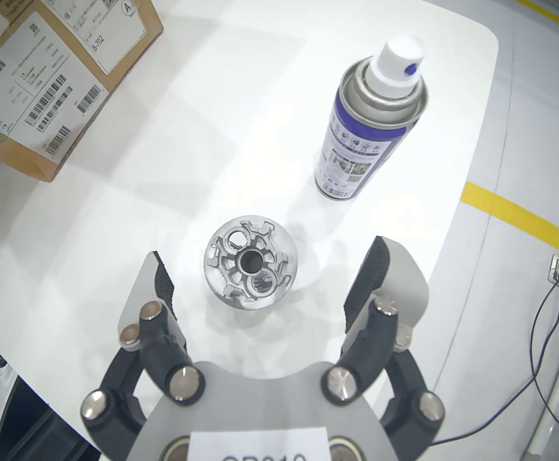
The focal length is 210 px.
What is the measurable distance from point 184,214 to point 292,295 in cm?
12.2

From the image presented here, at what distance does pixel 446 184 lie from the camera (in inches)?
7.20

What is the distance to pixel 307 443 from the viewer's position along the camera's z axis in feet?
0.15

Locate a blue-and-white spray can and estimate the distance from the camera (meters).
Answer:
(370, 126), 0.100 meters

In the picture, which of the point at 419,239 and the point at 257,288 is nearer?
the point at 257,288

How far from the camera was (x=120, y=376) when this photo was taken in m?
0.07

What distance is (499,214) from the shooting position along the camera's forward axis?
2.577ft

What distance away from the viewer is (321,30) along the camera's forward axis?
0.741 feet

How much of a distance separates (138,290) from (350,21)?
332mm

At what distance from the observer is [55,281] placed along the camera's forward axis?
19.3 cm

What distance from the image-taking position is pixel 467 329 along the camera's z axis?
2.297 ft

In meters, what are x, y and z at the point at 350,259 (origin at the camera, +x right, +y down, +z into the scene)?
(0.062, 0.026, 0.178)

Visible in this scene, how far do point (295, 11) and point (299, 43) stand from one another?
0.05 meters

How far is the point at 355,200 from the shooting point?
0.19m

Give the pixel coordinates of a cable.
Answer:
(537, 312)

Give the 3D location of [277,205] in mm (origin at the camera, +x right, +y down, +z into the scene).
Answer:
(2, -20, 191)

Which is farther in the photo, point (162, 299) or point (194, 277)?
point (194, 277)

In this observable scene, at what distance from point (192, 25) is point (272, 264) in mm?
319

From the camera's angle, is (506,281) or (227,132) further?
(506,281)
